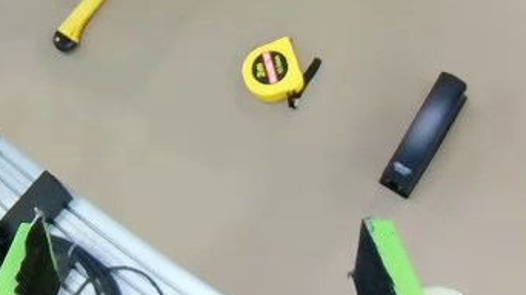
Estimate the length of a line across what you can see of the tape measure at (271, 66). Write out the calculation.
True size: about 7.1 cm
Edges: (248, 53), (306, 86)
Size in the image = sqrt((306 - 248)^2 + (86 - 53)^2) = 67 px
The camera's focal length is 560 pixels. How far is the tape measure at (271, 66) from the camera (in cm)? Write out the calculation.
Distance from the camera = focal length * true size / size in the image = 560 * 7.1 / 67 = 59.3 cm
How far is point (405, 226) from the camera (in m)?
0.475
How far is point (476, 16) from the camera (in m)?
0.526
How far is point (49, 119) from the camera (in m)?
0.721
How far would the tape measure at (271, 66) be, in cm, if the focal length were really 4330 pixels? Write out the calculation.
Distance from the camera = focal length * true size / size in the image = 4330 * 7.1 / 67 = 458.9 cm
